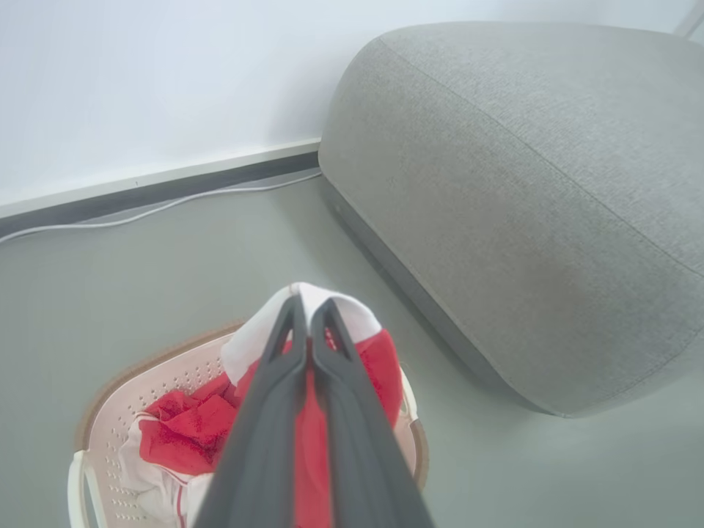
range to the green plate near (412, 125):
not in view
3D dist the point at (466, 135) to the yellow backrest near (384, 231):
not in view
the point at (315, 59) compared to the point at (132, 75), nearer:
the point at (132, 75)
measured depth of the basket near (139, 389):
334 mm
